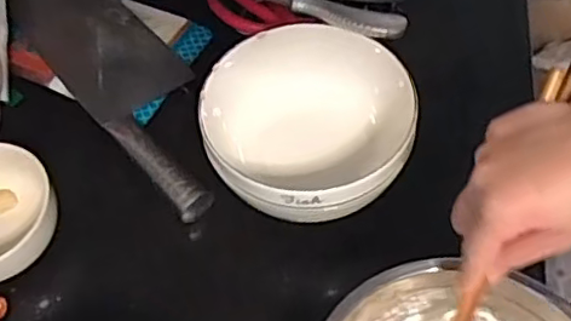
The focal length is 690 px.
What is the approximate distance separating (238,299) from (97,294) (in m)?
0.10

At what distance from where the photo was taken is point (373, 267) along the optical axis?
545mm

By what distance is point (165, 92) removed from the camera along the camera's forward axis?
2.036 ft

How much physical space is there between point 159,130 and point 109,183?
0.06 meters

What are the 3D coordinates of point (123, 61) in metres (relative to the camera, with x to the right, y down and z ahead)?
(-0.149, -0.092, 0.634)

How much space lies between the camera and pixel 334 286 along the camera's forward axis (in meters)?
0.54

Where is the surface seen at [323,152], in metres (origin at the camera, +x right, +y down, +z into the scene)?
(0.030, -0.007, 0.545)

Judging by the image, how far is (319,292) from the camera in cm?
53.7

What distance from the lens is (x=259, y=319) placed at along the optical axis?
0.53m

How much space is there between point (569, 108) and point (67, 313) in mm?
372

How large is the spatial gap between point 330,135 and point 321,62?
58 mm

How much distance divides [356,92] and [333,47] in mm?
40

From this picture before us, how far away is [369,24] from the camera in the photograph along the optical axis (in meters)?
0.52

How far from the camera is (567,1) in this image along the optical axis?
50.37 inches

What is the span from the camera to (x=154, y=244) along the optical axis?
542 millimetres

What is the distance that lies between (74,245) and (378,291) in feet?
0.80

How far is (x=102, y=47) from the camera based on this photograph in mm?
636

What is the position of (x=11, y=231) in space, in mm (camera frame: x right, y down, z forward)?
(-210, 54, 540)
